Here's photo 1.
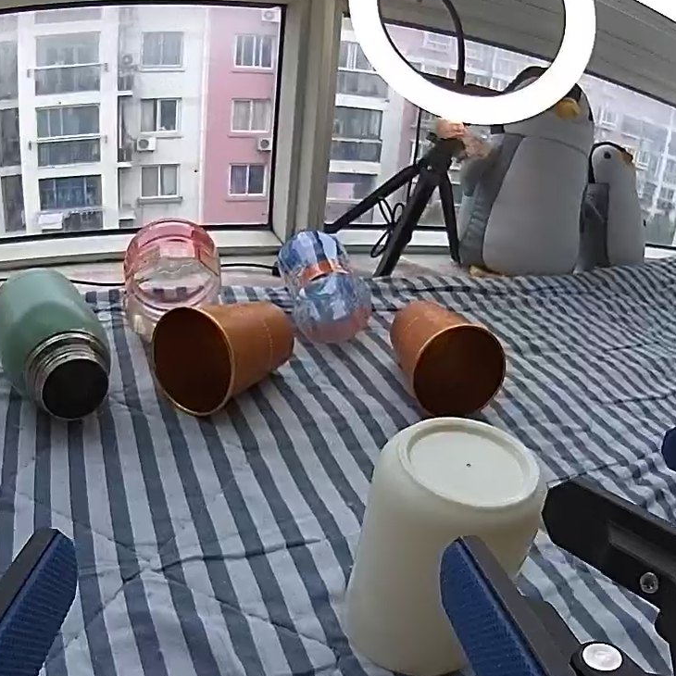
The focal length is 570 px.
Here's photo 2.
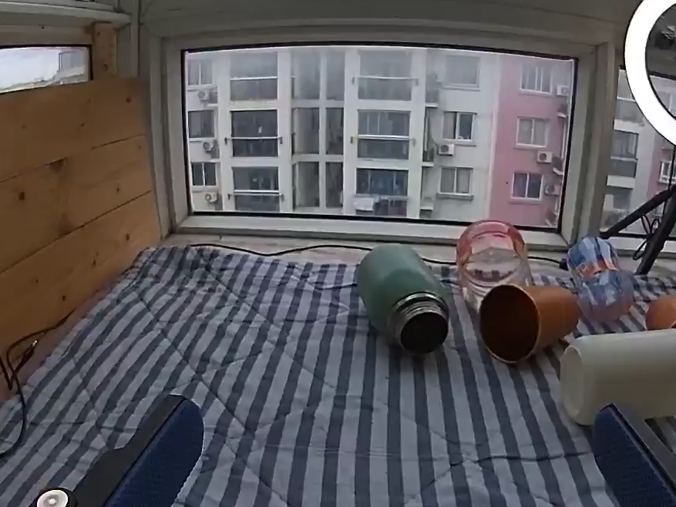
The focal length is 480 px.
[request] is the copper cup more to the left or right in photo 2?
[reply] right
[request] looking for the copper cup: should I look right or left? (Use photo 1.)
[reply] left
